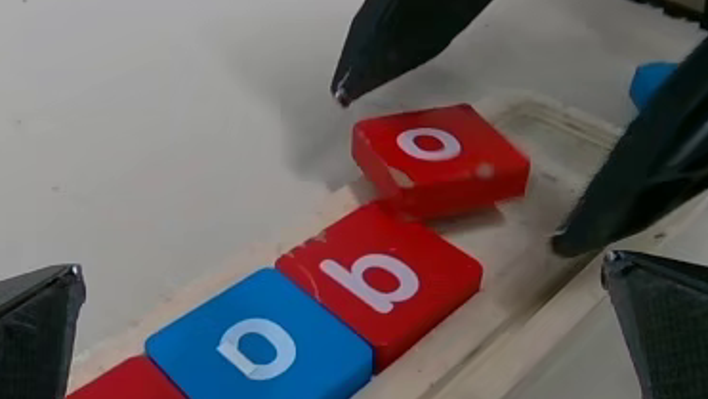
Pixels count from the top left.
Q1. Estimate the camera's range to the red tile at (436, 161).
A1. 165 millimetres

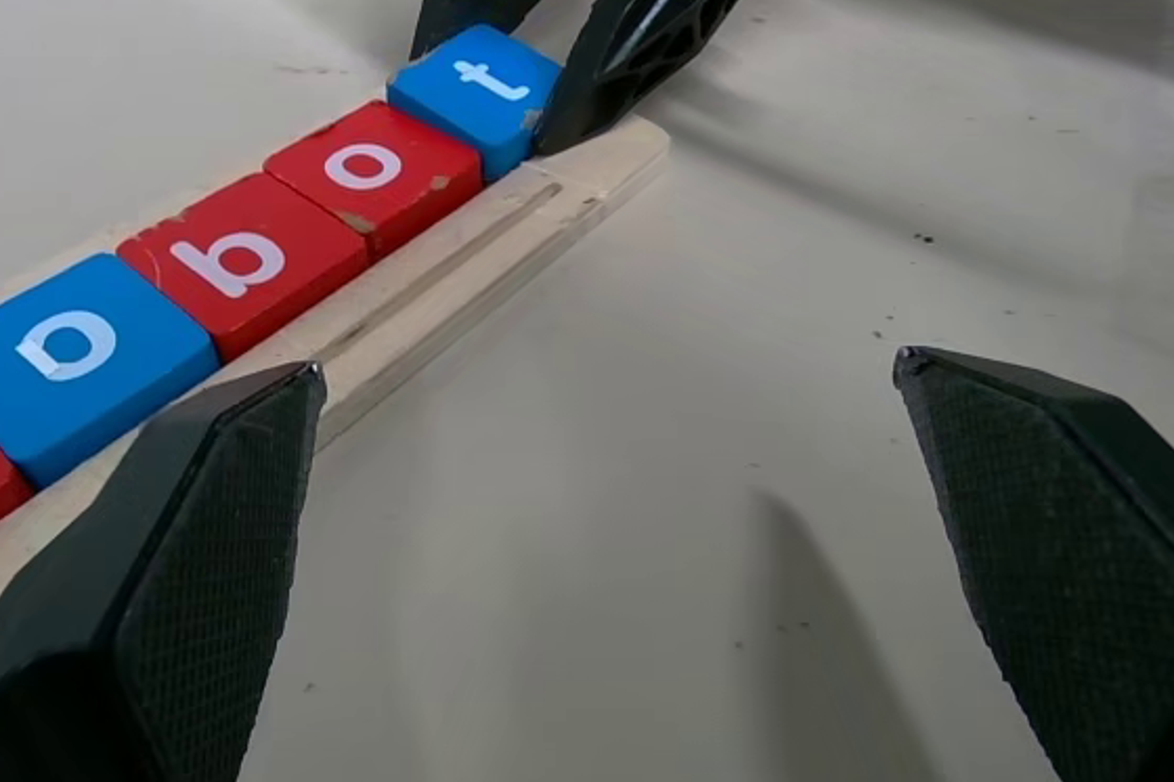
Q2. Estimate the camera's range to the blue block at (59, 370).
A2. 119 millimetres

